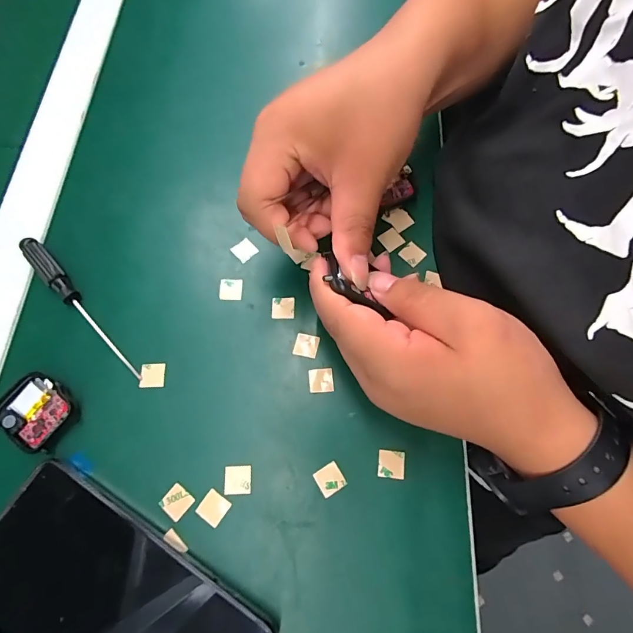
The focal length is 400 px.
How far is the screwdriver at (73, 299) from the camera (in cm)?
26.7
